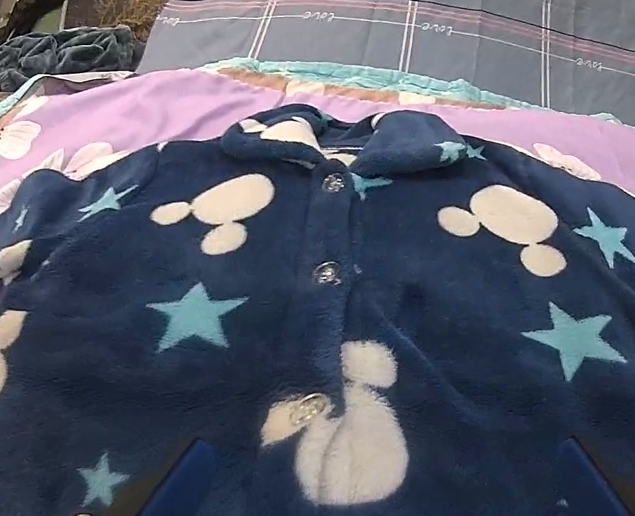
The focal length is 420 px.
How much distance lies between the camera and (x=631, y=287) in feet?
0.667

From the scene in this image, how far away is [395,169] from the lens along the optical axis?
307 mm

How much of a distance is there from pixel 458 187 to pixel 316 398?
0.658ft

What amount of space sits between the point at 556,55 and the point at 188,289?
940 millimetres

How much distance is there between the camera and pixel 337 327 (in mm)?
197

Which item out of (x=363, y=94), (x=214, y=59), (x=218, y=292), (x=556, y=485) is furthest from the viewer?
(x=214, y=59)

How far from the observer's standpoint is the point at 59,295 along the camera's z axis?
21.9cm

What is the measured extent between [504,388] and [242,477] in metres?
0.123

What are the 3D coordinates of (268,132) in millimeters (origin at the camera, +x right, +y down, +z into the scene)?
(-43, -105, 340)

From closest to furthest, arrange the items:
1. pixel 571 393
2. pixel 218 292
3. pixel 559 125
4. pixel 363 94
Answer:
pixel 571 393
pixel 218 292
pixel 559 125
pixel 363 94

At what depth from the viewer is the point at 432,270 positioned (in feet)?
0.782

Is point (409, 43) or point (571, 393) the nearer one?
point (571, 393)

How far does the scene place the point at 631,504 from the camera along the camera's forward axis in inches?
2.28

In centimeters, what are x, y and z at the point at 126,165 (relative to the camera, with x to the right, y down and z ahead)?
(-18.0, -9.1, 35.8)

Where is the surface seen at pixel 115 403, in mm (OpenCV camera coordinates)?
(-96, 63, 170)

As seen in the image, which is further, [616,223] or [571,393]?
[616,223]

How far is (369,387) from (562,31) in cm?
99.3

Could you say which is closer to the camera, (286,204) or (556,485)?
(556,485)

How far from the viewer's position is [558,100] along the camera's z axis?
764mm

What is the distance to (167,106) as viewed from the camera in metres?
0.610

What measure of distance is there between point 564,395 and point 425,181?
7.35 inches

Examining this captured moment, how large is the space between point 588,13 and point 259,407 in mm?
1104

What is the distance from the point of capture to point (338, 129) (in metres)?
0.444
